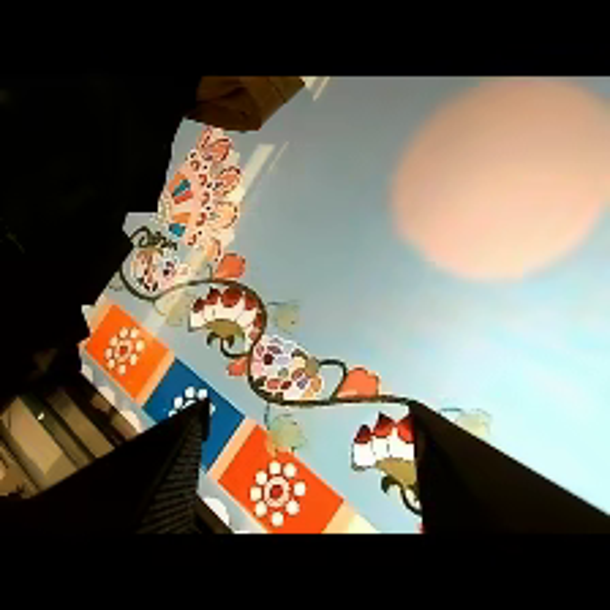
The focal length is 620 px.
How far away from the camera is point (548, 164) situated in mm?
627

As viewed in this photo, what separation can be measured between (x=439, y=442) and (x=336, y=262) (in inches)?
22.63

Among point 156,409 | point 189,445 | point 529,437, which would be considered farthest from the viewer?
point 156,409

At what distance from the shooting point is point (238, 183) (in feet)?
2.719

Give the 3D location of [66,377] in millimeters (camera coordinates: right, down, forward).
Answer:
(-278, 54, 875)

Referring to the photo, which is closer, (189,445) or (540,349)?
(189,445)

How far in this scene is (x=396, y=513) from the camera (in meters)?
0.587

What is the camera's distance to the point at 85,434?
2.693 ft

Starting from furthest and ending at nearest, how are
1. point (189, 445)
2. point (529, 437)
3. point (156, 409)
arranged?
point (156, 409)
point (529, 437)
point (189, 445)

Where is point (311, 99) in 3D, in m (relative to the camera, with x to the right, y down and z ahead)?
(0.060, -0.311, 0.811)

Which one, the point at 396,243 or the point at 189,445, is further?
the point at 396,243

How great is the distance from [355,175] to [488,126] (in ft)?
0.503

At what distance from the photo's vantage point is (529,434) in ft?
1.815

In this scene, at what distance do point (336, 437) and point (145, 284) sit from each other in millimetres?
363

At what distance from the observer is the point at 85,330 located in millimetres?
882

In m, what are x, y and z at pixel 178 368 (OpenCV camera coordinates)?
(-0.109, 0.038, 0.782)

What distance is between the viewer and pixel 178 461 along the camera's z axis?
0.475 feet

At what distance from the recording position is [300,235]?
0.753 m

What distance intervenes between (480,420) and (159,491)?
498 mm

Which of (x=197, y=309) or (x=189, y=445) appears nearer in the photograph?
(x=189, y=445)

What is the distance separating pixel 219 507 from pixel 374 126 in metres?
0.481

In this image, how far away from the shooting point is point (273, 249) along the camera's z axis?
767 millimetres

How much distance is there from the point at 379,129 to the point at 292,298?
228mm
